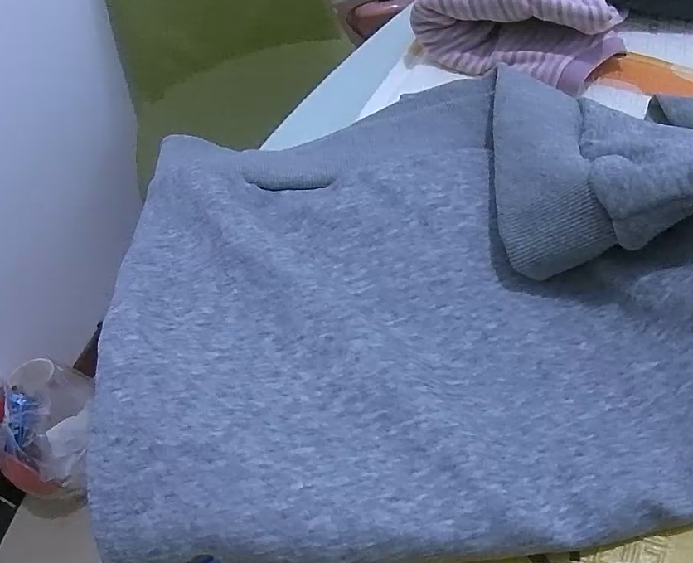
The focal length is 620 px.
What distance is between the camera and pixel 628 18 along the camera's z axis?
48.4cm

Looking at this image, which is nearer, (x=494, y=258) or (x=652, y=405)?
(x=652, y=405)

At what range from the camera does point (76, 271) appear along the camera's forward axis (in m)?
1.134

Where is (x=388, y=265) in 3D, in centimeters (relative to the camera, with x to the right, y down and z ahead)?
(2.1, -0.8, 31.3)

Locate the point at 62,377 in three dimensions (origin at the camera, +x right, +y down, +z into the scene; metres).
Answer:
(-0.506, 0.147, 1.013)

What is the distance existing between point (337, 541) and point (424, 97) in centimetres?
29.0

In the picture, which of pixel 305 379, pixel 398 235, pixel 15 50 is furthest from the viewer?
pixel 15 50

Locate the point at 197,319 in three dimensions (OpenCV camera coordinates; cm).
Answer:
(-7.1, 1.6, 29.0)

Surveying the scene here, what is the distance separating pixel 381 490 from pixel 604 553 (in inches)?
3.74

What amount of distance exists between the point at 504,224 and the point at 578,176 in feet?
0.142

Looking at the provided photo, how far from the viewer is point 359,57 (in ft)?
1.707

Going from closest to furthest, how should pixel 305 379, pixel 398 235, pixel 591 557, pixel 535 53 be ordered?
pixel 591 557, pixel 305 379, pixel 398 235, pixel 535 53

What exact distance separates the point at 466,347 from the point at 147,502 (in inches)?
6.09

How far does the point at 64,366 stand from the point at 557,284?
0.984 m

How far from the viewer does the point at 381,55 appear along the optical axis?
509 mm

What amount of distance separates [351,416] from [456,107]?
0.731ft

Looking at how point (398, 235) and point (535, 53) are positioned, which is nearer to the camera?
point (398, 235)

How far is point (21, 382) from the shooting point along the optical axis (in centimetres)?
99.4

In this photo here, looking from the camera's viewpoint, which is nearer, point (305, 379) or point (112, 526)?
point (112, 526)

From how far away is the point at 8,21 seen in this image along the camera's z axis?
81.2 cm

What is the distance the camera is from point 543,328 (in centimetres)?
27.8

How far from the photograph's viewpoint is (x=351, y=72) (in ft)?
1.653

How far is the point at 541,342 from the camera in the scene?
274mm
